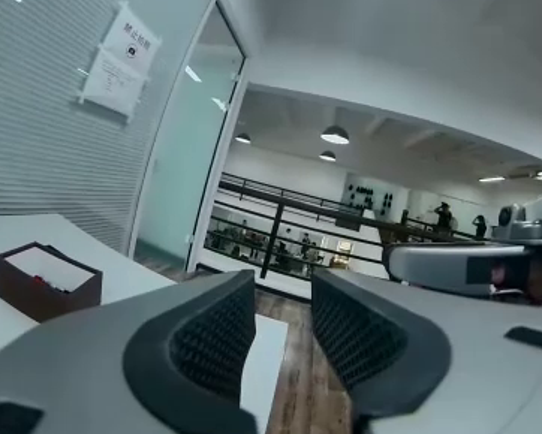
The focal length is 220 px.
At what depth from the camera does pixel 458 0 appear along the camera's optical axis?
50.93 inches

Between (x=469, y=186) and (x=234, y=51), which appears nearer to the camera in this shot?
(x=234, y=51)

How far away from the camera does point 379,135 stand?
3.945 m

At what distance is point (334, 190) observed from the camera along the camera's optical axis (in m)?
4.230

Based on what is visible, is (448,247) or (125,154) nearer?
(448,247)

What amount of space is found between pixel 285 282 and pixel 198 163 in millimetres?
1580

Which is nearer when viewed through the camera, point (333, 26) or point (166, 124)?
point (166, 124)

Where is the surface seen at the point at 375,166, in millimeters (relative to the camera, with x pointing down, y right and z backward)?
(-921, 2034, -4064)

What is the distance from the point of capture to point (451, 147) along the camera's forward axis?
372.0 cm

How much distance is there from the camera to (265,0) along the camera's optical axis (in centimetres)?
174.0

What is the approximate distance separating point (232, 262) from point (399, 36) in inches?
132.90

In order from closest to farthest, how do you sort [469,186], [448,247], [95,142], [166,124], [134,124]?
[448,247]
[95,142]
[134,124]
[166,124]
[469,186]

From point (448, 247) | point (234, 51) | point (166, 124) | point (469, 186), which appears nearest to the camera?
point (448, 247)

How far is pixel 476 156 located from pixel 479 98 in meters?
2.605

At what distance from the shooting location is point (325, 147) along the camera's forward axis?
13.673 ft

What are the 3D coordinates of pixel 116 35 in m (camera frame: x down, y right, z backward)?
(-0.749, -0.712, -0.681)

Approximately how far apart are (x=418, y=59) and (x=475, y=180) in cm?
338.8

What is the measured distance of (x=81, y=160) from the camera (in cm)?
84.2

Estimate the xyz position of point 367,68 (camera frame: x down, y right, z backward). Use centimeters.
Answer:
(-158.7, 106.1, -197.1)

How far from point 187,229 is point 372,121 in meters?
3.749

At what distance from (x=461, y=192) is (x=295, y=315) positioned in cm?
422.5

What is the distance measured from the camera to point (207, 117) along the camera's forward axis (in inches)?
73.89

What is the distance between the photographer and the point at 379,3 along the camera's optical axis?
5.718ft
